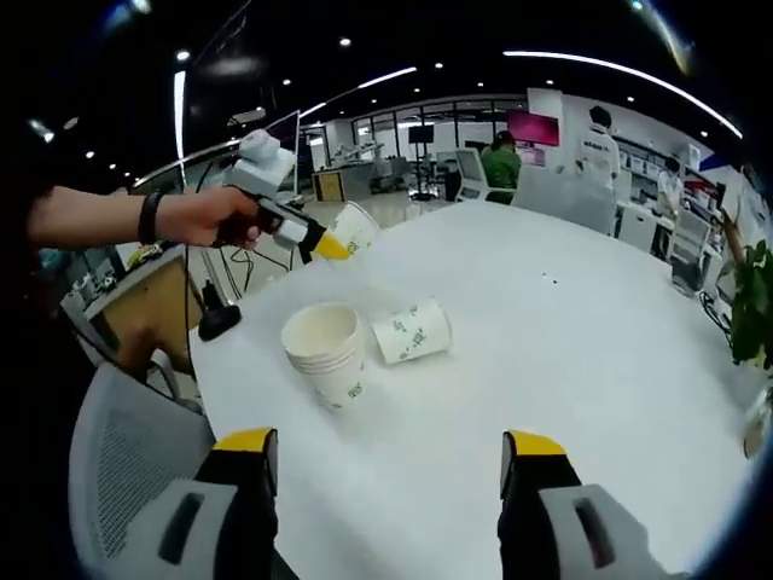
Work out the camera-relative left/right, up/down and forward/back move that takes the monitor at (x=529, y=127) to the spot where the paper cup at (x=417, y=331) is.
Left: 1443 mm, then down: 1926 mm, then back: 1546 mm.
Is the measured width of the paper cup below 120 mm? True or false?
True.
